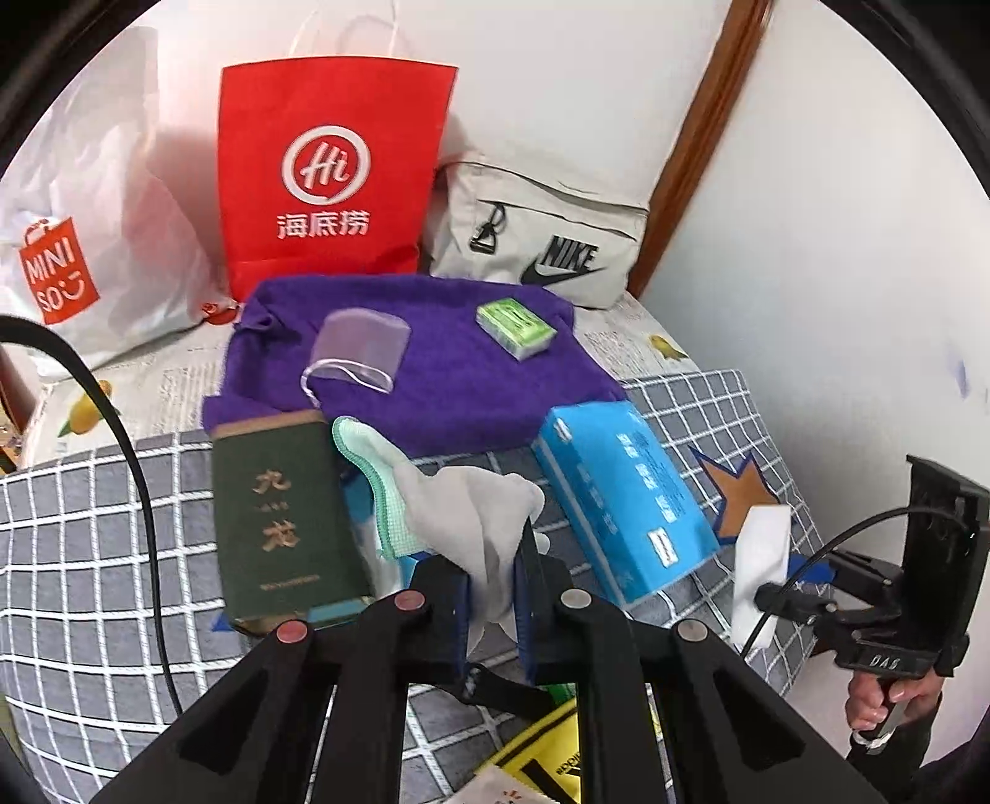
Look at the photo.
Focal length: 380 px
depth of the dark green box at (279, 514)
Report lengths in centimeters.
17.1 centimeters

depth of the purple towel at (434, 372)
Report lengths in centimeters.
34.9 centimeters

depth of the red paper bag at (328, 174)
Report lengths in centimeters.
28.0 centimeters

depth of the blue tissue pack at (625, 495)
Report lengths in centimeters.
24.8 centimeters

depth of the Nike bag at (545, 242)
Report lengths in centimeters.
42.2 centimeters

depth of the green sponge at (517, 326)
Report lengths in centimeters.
38.8 centimeters

